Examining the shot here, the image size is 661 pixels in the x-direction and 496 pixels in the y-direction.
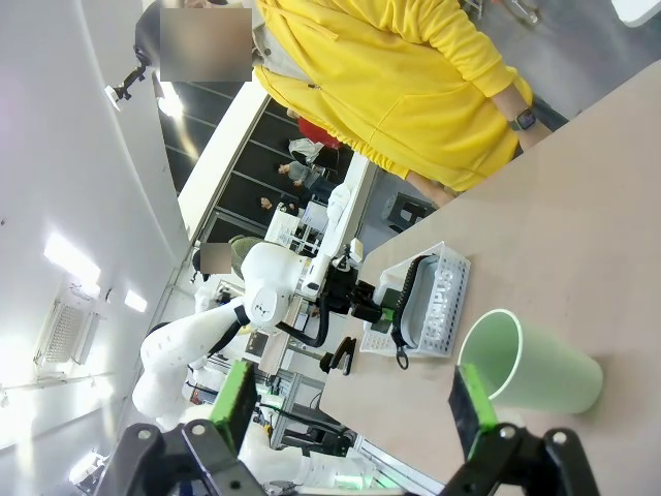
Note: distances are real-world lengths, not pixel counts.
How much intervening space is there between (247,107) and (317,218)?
2.780 meters

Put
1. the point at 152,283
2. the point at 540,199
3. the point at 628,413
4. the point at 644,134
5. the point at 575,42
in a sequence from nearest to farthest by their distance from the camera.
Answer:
1. the point at 628,413
2. the point at 644,134
3. the point at 540,199
4. the point at 575,42
5. the point at 152,283

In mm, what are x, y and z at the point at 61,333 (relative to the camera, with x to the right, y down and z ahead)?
(-2147, 614, 2390)

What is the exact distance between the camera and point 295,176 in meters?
5.503

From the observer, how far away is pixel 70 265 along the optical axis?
231.0cm

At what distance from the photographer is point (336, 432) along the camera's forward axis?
7.840 feet

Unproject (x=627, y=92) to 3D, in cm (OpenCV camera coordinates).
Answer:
(43.5, -24.0, 38.7)

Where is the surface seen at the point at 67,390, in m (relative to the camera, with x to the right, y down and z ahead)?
(-2.433, 1.236, 2.690)

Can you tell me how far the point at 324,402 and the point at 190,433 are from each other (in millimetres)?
1190

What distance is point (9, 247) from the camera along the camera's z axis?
1.553m

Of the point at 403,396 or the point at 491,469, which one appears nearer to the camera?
the point at 491,469

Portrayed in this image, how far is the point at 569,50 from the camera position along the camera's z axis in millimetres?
1751

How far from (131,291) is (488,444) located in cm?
436.9

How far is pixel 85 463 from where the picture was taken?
3.085m

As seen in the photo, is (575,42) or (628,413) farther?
(575,42)

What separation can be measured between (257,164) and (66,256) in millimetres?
4106

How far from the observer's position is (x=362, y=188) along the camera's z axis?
2.157 m

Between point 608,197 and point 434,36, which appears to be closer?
point 608,197

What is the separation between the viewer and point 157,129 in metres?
2.999

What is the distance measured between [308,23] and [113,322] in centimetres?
386.7

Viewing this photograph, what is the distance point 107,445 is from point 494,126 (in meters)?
5.472

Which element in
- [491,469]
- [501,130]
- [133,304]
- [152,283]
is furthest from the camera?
[152,283]

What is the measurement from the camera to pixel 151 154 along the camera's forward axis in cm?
306.8
